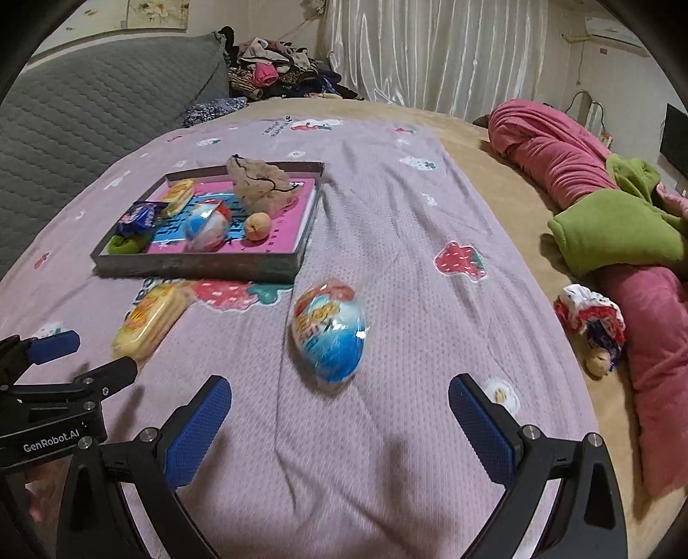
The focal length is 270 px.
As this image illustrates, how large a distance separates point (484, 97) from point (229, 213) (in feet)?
9.39

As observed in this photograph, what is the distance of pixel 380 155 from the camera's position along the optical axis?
467 mm

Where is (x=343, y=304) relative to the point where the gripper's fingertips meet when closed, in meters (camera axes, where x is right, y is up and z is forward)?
(0.000, 0.034, 0.037)

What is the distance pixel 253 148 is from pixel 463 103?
8.177 ft

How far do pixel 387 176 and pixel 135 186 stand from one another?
1.718 feet

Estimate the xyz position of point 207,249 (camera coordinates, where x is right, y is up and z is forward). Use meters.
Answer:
(-0.147, 0.056, 0.258)

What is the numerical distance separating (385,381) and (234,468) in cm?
11.7

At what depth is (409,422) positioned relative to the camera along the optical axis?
0.15m

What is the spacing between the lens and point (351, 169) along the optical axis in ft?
1.34

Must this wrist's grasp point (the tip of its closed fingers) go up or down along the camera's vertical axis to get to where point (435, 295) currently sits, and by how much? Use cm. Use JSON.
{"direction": "up", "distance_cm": 4.1}

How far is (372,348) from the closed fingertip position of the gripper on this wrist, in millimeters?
68

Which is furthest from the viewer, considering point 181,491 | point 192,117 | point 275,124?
point 192,117

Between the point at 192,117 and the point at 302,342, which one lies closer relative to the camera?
the point at 302,342

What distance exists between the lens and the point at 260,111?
933 millimetres

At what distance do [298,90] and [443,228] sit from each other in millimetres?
1740

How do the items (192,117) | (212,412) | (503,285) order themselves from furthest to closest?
(192,117) → (503,285) → (212,412)

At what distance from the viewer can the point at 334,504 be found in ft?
0.39

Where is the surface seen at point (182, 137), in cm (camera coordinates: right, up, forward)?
(-50.5, 51.9, 60.7)

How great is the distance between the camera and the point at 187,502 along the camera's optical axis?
10.7 cm

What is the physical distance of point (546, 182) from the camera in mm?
464

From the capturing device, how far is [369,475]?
133mm

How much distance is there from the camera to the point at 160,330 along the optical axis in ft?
0.59

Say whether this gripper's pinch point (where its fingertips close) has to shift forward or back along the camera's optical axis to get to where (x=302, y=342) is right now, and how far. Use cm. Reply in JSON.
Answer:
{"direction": "forward", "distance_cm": 3.3}

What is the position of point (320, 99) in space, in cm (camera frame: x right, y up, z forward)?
(-12.0, 115.7, 119.1)

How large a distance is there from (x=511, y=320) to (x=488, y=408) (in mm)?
177

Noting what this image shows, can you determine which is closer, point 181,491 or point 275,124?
point 181,491

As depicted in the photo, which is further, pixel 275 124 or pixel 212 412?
pixel 275 124
